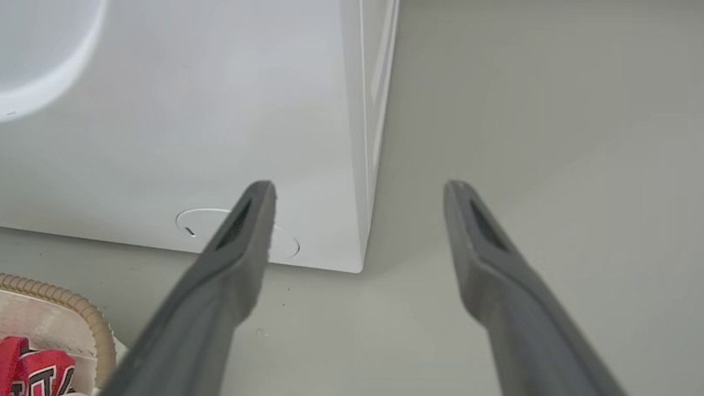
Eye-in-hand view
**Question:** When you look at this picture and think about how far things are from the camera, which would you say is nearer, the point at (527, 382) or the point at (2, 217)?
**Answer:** Weighing the point at (527, 382) against the point at (2, 217) for camera distance, the nearer is the point at (527, 382).

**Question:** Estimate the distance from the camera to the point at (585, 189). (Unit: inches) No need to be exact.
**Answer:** Seen from the camera, the point at (585, 189) lies at a depth of 20 inches.

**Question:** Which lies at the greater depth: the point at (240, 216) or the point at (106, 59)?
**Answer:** Between the point at (106, 59) and the point at (240, 216), the one that lies farther from the camera is the point at (106, 59).

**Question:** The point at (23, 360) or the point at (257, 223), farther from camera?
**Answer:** Of the point at (23, 360) and the point at (257, 223), the more distant from the viewpoint is the point at (23, 360).

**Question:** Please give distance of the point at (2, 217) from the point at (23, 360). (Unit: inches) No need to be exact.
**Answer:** The point at (2, 217) and the point at (23, 360) sit about 7 inches from each other.

